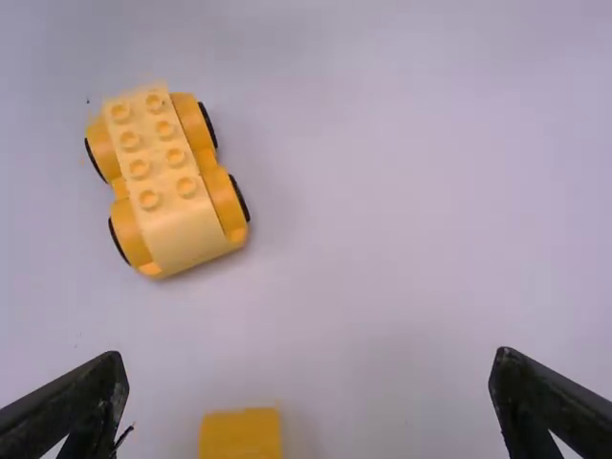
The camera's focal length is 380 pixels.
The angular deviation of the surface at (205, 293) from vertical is 90 deg.
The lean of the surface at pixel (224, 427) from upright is 29 deg.
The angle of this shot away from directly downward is 21 deg.
